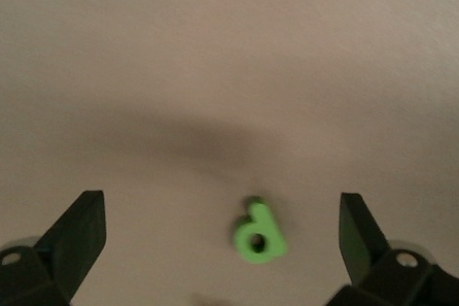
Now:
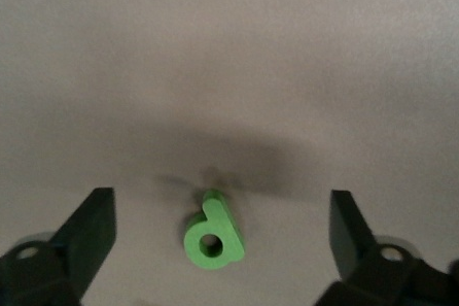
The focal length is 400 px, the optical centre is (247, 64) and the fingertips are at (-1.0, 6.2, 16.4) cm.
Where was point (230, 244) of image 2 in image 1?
[274, 241]
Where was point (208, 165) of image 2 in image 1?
[251, 172]
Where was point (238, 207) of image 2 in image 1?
[279, 210]
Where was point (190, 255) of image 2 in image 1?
[239, 251]
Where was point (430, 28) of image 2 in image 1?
[428, 59]
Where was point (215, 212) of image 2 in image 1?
[260, 215]
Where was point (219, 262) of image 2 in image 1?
[265, 257]
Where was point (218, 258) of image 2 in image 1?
[264, 253]
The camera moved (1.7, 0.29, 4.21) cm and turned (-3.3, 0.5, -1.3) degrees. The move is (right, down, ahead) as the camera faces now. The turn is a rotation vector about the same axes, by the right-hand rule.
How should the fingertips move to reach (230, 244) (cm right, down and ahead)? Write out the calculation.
In image 1: (274, 241)
Lens distortion: small
Without the rotation = (274, 241) rotated by (3.3, -0.5, 1.3) degrees = (266, 215)
Disparity in x = 266 − 230 = 36 px
Pixels from centre = 266 − 247 = 19 px
Depth = (focal length × move right − pixels from centre × move ahead) / disparity = (400 × 1.7 − 19 × 4.21) / 36 = (680 − 79.99) / 36 = 600.01 / 36 = 16.7 cm
Right of the camera = (x − centre x) × depth / focal length = (230 − 247) × 16.7 / 400 = -0.7 cm
Down from the camera = (y − centre y) × depth / focal length = (244 − 64) × 16.7 / 400 = 7.5 cm
Offset = (right, down, depth) − fingertips = (-0.7, 7.5, 16.7) − (-1.0, 6.2, 16.4) = (0.3, 1.3, 0.3) cm
If I closed now, would that point be between the fingertips? maybe
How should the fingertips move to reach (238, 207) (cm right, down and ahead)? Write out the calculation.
In image 1: (279, 210)
Lens distortion: small
Without the rotation = (279, 210) rotated by (3.3, -0.5, 1.3) degrees = (272, 185)
Disparity in x = 272 − 238 = 34 px
Pixels from centre = 272 − 247 = 25 px
Depth = (focal length × move right − pixels from centre × move ahead) / disparity = (400 × 1.7 − 25 × 4.21) / 34 = (680 − 105.25) / 34 = 574.75 / 34 = 16.9 cm
Right of the camera = (x − centre x) × depth / focal length = (238 − 247) × 16.9 / 400 = -0.4 cm
Down from the camera = (y − centre y) × depth / focal length = (207 − 64) × 16.9 / 400 = 6.0 cm
Offset = (right, down, depth) − fingertips = (-0.4, 6.0, 16.9) − (-1.0, 6.2, 16.4) = (0.6, -0.2, 0.5) cm
If I closed now, would that point be between the fingertips? yes
